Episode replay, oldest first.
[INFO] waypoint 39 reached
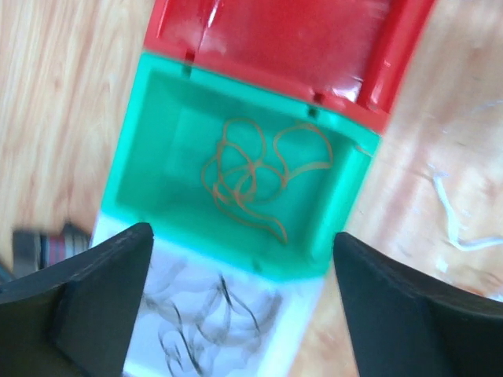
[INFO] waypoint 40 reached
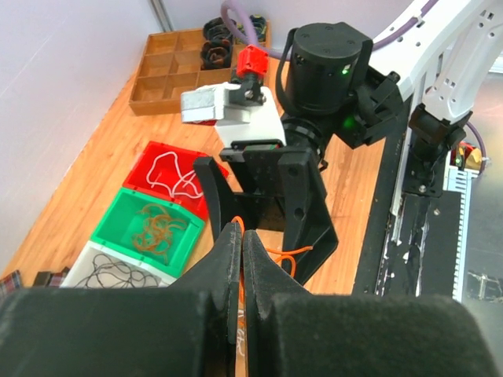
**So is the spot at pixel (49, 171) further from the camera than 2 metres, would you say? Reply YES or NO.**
NO

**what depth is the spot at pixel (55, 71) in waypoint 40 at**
0.736 metres

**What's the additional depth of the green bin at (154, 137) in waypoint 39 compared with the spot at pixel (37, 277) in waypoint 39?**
0.186 metres

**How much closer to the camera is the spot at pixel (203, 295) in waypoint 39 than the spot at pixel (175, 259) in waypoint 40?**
0.303 metres

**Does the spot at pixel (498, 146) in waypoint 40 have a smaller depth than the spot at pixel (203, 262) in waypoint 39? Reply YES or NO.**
NO

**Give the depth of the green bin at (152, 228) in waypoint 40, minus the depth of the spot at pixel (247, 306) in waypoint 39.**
0.381 metres

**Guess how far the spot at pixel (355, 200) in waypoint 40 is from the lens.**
0.674 metres

